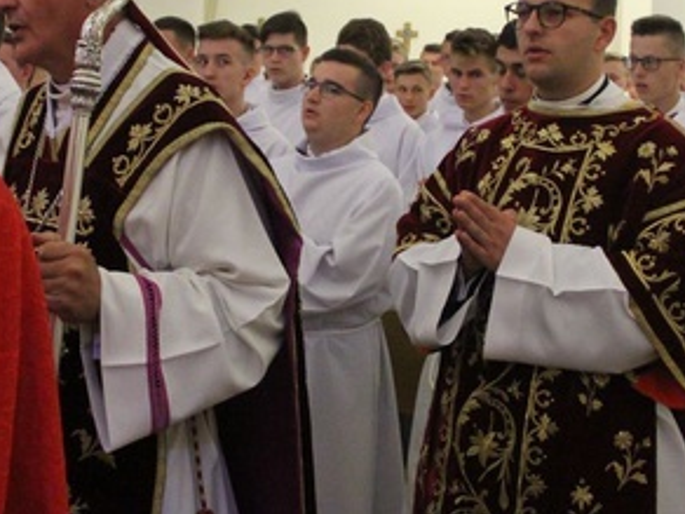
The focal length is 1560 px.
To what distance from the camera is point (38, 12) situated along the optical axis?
3038 mm

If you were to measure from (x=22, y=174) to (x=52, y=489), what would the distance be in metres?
1.32

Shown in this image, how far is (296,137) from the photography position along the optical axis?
8.70 m

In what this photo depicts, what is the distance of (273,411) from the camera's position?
316cm

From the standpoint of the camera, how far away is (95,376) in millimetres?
2867

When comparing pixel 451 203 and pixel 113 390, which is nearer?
pixel 113 390

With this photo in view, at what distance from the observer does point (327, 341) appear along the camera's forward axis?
5648 mm

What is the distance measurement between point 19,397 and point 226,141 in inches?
43.2

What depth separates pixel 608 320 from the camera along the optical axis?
355cm

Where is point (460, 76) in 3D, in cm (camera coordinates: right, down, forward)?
(61, -93, 800)

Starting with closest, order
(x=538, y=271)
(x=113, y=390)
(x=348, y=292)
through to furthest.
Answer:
(x=113, y=390), (x=538, y=271), (x=348, y=292)

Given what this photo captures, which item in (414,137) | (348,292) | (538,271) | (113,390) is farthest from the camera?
(414,137)

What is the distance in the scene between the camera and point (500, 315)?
11.8ft

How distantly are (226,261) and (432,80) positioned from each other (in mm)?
7975

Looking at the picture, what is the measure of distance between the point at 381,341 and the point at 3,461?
12.4 ft

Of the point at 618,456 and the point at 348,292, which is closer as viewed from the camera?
the point at 618,456

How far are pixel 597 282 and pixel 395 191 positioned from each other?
211cm

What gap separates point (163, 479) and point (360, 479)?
2656 millimetres

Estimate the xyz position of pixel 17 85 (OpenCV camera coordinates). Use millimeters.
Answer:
(-1199, -633, 5742)

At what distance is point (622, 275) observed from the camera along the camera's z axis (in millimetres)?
3555

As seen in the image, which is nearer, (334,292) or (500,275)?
(500,275)

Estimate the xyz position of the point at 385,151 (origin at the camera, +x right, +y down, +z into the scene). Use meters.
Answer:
(0.23, -0.57, 8.40)

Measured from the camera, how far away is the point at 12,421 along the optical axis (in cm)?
205
